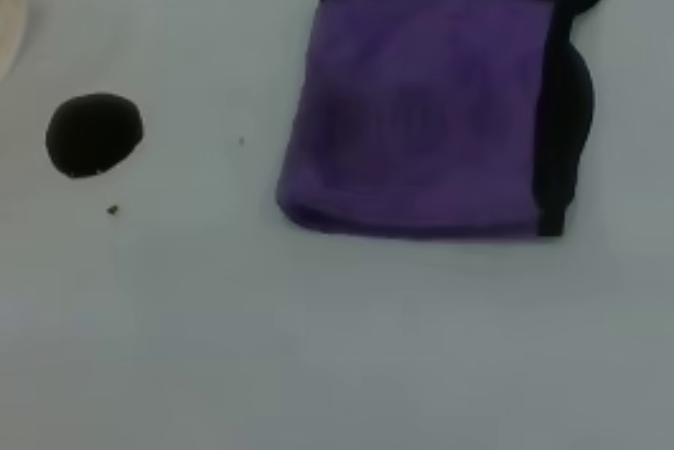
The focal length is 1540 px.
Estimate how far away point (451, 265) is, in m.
0.567
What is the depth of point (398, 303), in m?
0.560
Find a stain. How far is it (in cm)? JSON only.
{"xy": [95, 130], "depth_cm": 61.2}
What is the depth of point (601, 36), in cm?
62.1
